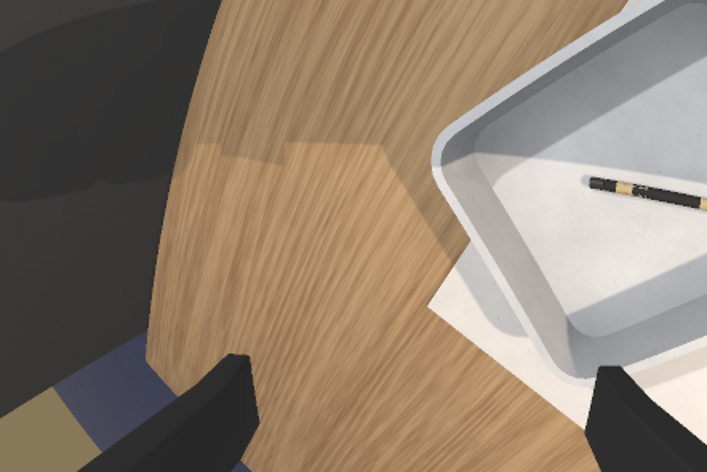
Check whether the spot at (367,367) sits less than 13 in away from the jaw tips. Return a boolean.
False
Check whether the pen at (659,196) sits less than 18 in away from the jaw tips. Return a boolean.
True
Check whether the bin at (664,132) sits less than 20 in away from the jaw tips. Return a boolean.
True
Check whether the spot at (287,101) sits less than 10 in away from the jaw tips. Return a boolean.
False
